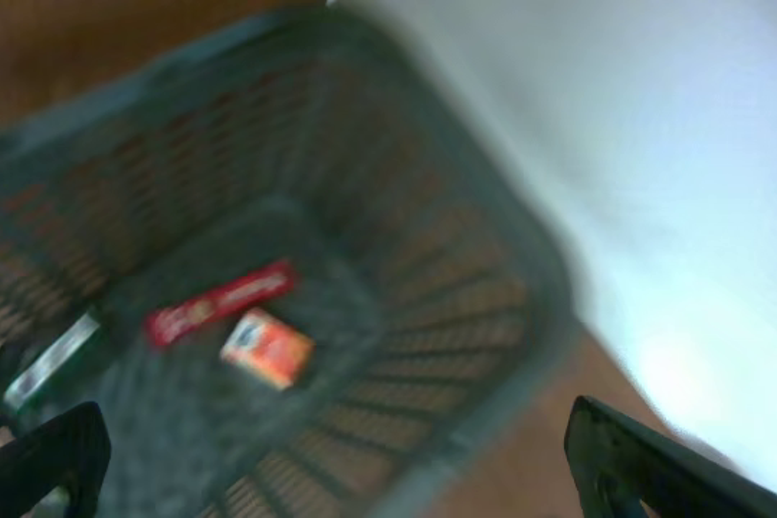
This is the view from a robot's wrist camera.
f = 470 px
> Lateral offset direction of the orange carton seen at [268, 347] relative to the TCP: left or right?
left
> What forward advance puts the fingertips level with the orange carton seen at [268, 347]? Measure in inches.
~12.3 inches
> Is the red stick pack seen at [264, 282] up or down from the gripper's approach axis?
down
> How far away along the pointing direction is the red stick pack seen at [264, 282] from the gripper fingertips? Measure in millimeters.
~376 millimeters
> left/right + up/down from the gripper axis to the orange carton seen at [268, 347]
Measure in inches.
2.9 inches left, then 8.4 inches down
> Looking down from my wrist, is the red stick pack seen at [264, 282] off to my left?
yes
